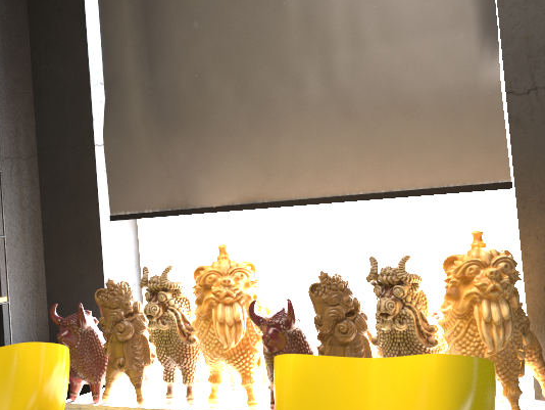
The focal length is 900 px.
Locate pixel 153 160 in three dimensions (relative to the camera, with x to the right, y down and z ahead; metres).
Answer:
(-0.60, -0.23, 4.58)

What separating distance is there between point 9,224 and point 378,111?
7.09ft

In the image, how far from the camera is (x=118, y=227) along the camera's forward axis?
4922 mm

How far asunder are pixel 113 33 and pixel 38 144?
0.80m

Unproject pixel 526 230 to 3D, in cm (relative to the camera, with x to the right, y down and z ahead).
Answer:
(94, 9, 331)

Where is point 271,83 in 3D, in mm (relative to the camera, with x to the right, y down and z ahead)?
(-2, -564, 4169)

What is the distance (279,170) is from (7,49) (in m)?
1.78

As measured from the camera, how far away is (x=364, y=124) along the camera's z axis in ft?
12.8

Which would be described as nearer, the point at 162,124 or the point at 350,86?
the point at 350,86

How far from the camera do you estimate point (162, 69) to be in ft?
14.8

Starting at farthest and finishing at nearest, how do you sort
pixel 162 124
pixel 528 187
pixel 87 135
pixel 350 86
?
pixel 87 135 > pixel 162 124 > pixel 350 86 > pixel 528 187

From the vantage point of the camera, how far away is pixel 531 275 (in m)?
3.31

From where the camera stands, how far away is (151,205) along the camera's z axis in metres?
4.62

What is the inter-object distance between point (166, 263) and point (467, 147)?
9.03 feet

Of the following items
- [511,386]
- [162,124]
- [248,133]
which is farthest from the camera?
[162,124]

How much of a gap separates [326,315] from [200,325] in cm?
57

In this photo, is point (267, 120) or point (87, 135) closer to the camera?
point (267, 120)

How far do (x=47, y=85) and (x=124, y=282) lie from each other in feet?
4.99

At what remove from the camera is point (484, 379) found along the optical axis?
95.1 inches

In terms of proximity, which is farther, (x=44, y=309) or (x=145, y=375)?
(x=44, y=309)

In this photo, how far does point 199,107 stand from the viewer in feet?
14.4

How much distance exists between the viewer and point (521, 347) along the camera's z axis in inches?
118

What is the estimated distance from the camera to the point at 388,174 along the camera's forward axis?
3.86m
